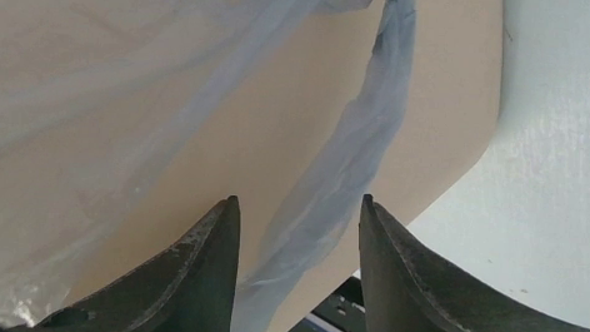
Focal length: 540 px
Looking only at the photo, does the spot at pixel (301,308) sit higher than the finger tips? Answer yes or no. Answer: No.
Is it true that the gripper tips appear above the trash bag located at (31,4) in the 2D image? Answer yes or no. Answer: No.
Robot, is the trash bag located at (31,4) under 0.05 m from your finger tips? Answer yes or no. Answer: No.
